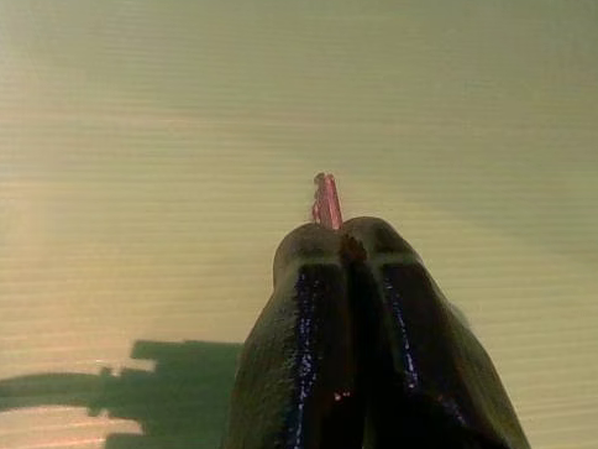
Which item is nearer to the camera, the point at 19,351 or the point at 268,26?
the point at 19,351

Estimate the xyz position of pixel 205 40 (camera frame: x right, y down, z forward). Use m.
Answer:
(-0.028, -0.056, 0.151)

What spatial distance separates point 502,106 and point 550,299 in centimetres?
6.9

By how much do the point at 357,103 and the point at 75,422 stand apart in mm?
111

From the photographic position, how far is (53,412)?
9.7 cm

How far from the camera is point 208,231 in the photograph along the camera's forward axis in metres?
0.12

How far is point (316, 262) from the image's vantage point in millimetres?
77

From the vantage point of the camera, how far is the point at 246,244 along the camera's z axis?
11.9 cm

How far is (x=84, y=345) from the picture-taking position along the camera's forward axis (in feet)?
0.34

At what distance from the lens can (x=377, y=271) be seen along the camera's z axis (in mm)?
73

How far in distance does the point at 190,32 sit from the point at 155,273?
0.08 metres

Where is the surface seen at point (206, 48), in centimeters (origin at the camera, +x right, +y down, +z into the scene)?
(-2.8, -5.3, 14.9)

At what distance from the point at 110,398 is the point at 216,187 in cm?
5.3

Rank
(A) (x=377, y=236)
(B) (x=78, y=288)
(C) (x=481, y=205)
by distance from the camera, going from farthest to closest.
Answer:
(C) (x=481, y=205)
(B) (x=78, y=288)
(A) (x=377, y=236)

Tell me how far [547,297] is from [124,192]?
111 mm

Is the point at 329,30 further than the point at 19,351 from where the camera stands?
Yes

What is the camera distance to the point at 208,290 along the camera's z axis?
11.2cm

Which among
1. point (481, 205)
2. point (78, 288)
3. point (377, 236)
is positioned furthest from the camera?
point (481, 205)

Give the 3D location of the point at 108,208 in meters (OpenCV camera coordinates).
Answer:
(-0.045, -0.004, 0.118)

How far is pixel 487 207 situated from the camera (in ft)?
0.47

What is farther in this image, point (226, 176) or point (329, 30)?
point (329, 30)

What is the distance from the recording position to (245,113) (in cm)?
13.9
